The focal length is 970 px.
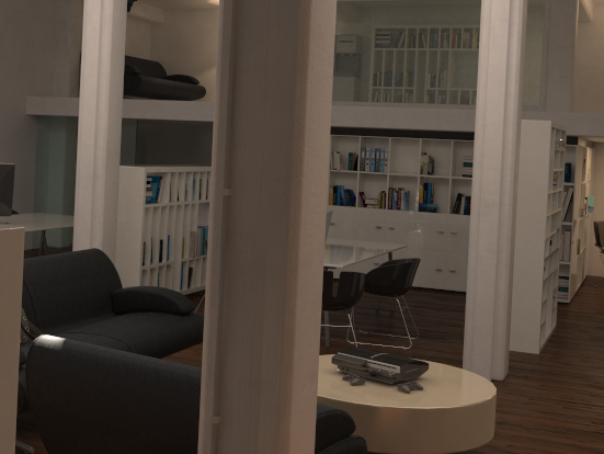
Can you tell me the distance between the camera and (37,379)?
17.6 feet

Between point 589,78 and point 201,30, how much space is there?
339 inches

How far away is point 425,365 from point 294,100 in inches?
155

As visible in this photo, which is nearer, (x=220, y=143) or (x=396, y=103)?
(x=220, y=143)

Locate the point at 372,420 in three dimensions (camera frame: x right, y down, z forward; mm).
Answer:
(462, 1285, 6642)

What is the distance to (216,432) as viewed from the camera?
412 cm

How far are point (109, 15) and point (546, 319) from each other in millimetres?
6766

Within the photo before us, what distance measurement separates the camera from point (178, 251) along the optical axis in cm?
1348

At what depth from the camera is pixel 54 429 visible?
17.8ft

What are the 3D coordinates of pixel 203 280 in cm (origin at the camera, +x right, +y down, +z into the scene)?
(-146, 78, 1439)

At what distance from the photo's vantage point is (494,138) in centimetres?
990

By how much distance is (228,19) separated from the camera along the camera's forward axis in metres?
4.00

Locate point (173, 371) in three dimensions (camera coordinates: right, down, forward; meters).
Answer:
(-0.65, 0.72, 4.93)

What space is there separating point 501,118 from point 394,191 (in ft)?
21.5

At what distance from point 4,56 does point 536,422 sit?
496 inches

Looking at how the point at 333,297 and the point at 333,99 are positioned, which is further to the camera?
the point at 333,99

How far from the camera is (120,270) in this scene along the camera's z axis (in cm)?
1247

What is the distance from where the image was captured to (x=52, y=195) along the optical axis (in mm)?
18648

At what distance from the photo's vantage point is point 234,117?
4.02m

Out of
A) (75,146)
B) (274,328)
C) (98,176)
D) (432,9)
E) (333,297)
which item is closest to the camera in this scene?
(274,328)

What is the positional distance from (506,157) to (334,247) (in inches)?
145

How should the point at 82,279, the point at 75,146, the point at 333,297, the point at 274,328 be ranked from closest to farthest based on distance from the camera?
the point at 274,328, the point at 82,279, the point at 333,297, the point at 75,146

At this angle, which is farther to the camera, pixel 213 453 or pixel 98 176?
pixel 98 176
